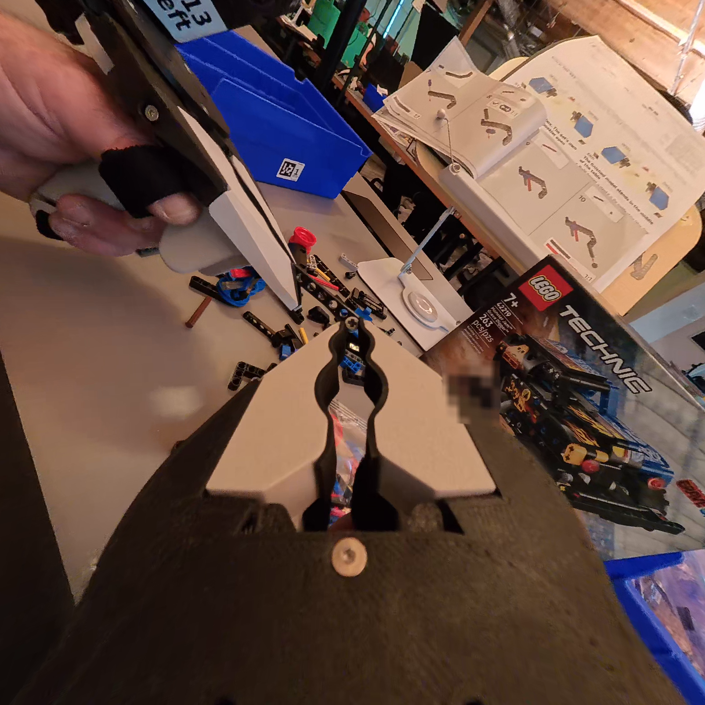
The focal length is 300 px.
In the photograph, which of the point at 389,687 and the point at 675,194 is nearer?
the point at 389,687

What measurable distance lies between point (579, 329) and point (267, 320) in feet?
0.913

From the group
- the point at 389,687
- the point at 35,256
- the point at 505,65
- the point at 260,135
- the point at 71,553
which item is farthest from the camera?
the point at 505,65

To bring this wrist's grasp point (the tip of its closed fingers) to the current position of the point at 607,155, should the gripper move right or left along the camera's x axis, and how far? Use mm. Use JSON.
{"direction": "right", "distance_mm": 328}

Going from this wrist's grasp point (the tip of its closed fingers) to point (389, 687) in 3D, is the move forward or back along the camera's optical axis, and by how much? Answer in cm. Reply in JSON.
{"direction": "back", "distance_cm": 11.5}

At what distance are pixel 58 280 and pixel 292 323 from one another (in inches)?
6.83

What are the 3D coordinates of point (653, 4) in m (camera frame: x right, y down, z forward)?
(3.681, -4.256, 3.622)

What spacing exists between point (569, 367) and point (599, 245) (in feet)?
0.662

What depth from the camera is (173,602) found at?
0.145 feet

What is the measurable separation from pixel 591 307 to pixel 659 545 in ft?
0.697

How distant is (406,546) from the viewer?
0.051 metres

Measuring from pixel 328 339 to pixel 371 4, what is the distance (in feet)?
24.228

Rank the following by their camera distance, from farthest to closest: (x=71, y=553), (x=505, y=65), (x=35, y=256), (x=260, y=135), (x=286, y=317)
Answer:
(x=505, y=65)
(x=260, y=135)
(x=286, y=317)
(x=35, y=256)
(x=71, y=553)

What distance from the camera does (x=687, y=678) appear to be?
0.259 metres

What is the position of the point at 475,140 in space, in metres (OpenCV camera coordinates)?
(0.149, -0.257, 0.358)

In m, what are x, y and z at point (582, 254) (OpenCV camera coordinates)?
(0.276, -0.117, 0.354)

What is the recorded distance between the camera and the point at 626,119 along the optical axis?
399 mm

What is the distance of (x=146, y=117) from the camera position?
12.4cm

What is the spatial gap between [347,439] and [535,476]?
20.4 centimetres

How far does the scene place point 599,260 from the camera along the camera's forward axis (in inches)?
13.90

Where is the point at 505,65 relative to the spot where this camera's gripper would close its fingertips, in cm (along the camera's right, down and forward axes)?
(20.6, -37.2, 24.7)

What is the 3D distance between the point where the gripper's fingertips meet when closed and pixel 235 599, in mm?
121

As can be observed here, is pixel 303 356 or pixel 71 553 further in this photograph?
pixel 71 553

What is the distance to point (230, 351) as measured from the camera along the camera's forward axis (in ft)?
0.801

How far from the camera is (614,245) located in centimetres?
35.8

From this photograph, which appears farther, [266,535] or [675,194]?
[675,194]

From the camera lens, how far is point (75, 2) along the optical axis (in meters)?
0.135
